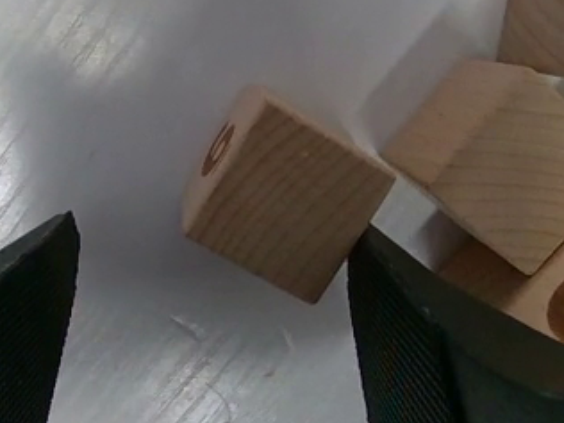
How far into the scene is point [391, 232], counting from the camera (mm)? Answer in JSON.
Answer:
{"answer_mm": 166}
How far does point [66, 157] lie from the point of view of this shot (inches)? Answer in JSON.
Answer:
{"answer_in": 5.9}
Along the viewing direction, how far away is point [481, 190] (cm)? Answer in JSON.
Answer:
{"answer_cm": 13.5}
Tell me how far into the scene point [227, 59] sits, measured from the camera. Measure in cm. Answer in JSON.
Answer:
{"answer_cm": 14.8}
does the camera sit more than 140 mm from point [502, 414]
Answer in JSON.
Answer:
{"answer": false}
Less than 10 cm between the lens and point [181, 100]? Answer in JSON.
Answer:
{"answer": false}
